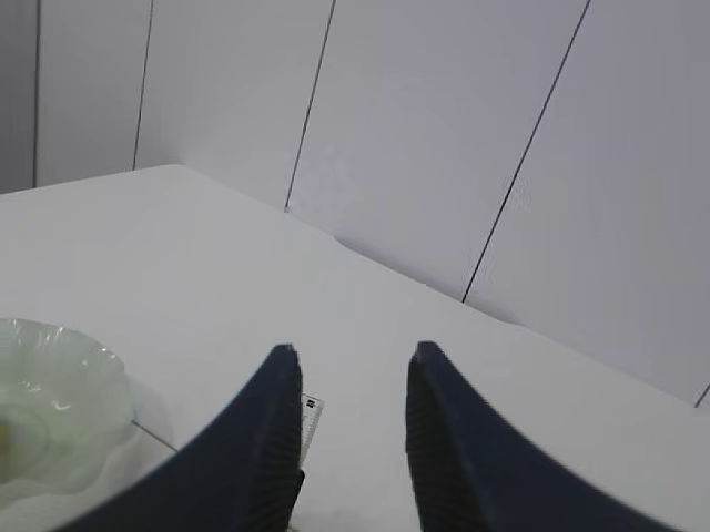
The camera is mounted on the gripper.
Depth reading at the spot at pixel (506, 147), in metres?
Around 0.867 m.

Would you say the spot at pixel (53, 68) sits under 0.76 m away from the camera?
no

the depth at the panelled wall at (444, 133), in metres?
I'd say 0.910 m.

Estimate the camera's range to the spot at pixel (320, 500). I need it in metres.
The camera is 0.520 m from the spot at pixel (320, 500).

How much distance separates the camera from the spot at pixel (265, 511), in metres?
Around 0.076 m.

Which has the larger depth value, the spot at pixel (303, 196) or the spot at pixel (137, 115)?
That's the spot at pixel (137, 115).

How far does the spot at pixel (422, 33) lie from the point of view of this shot, in metres?
It's roughly 0.880 m from the lens.

